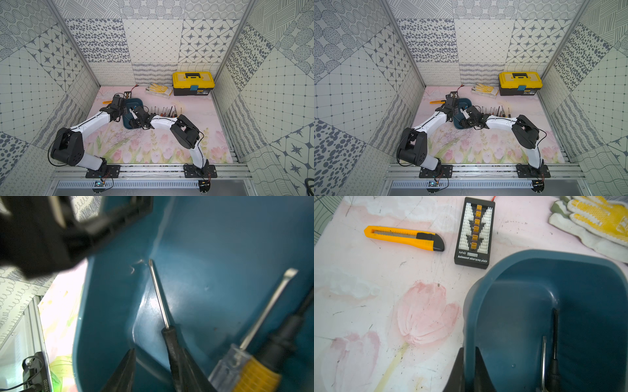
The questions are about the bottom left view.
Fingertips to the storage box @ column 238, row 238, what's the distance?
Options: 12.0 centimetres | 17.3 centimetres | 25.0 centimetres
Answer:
12.0 centimetres
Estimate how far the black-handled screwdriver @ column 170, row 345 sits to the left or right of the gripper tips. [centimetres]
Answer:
right by 1.6 centimetres
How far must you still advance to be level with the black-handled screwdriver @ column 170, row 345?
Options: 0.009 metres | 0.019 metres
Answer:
0.019 metres
